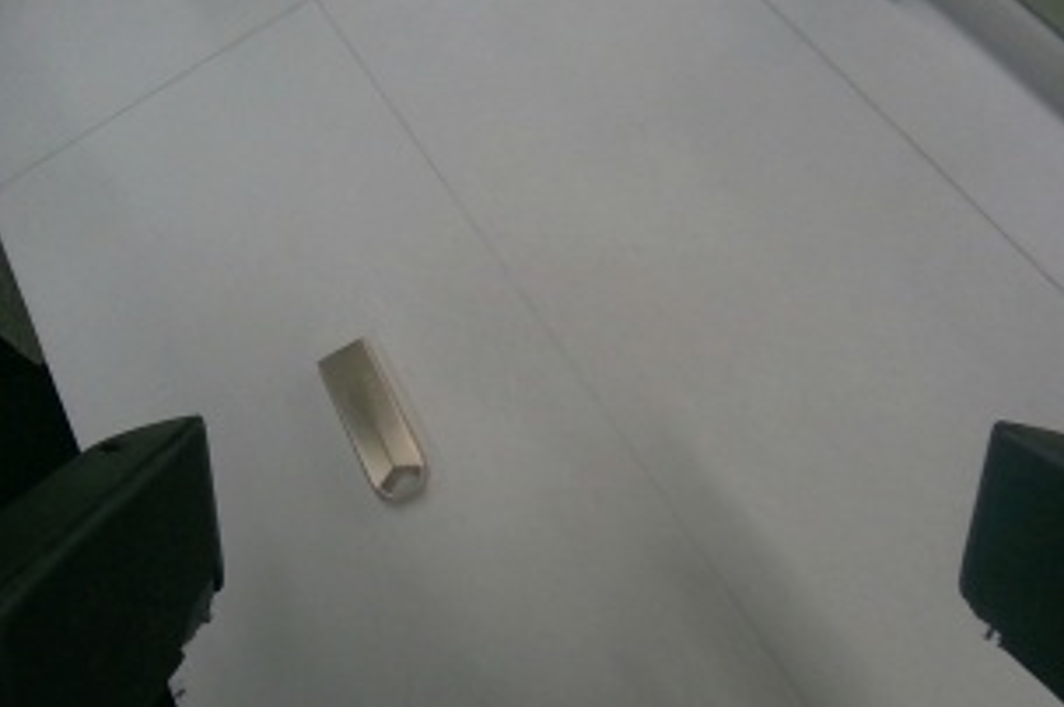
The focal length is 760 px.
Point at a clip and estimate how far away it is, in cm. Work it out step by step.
Pixel: (376, 421)
Endpoints: (340, 352), (412, 496)
Size in the image = √((412 − 340)² + (496 − 352)²) = 161 px
True size ≈ 3.6 cm
Distance = focal length × true size ÷ size in the image = 760 × 3.6 ÷ 161 = 17.0 cm
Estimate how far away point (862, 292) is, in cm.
16.1
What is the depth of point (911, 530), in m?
0.15
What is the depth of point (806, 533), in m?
0.15
